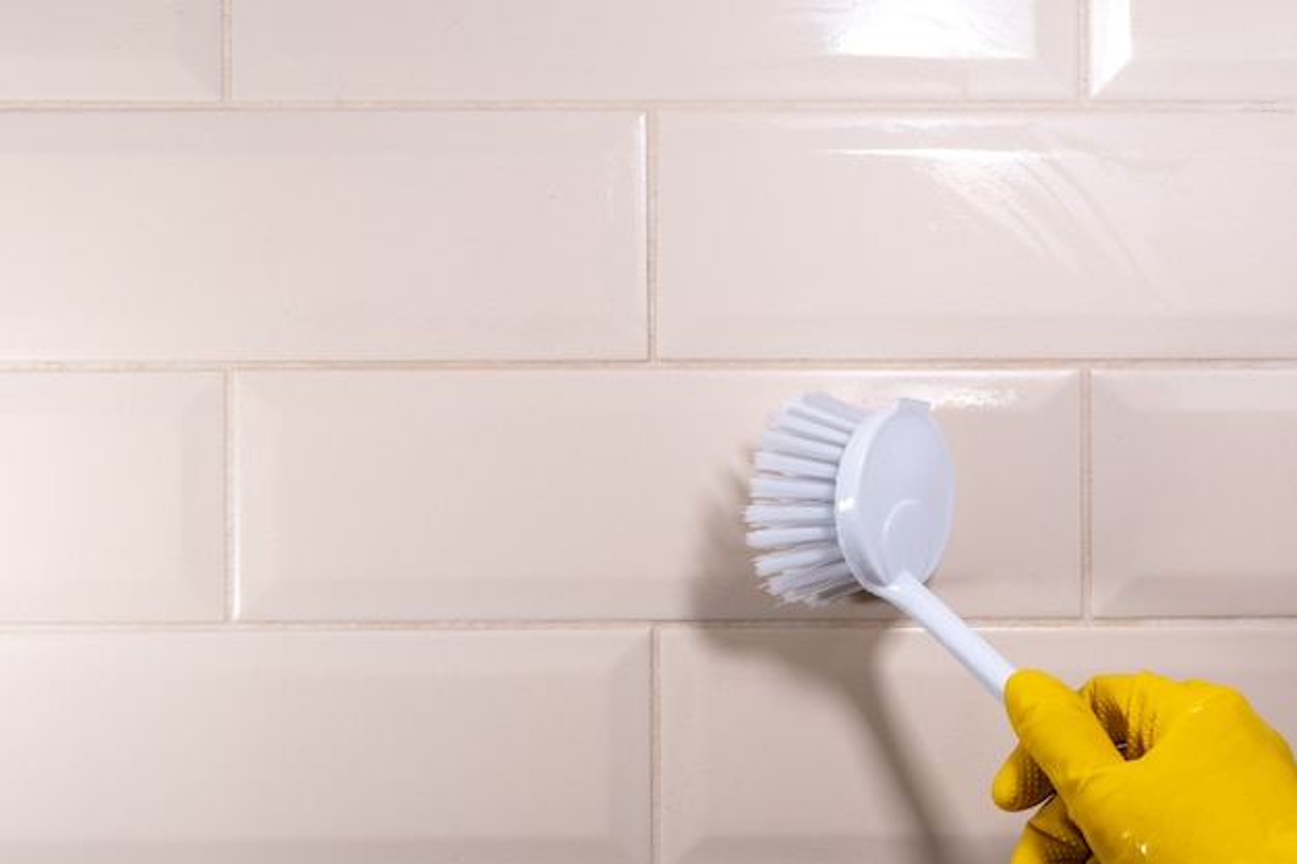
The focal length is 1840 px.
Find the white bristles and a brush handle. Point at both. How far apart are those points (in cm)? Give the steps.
White bristles: pixel (802, 500), depth: about 59.6 cm
Brush handle: pixel (949, 630), depth: about 58.1 cm
Offset across the image: about 6.1 cm
Depth offset = 59.6 - 58.1 = 1.5 cm
Straight-line distance = sqrt(offset across the image^2 + depth offset^2) = sqrt(6.1^2 + 1.5^2) = 6.3 cm
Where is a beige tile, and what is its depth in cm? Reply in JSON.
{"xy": [610, 490], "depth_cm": 63.5}
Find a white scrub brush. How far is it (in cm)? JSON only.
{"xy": [860, 514], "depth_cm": 58.1}
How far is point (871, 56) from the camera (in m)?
0.638
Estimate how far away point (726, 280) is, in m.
0.637
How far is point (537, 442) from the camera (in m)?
0.635
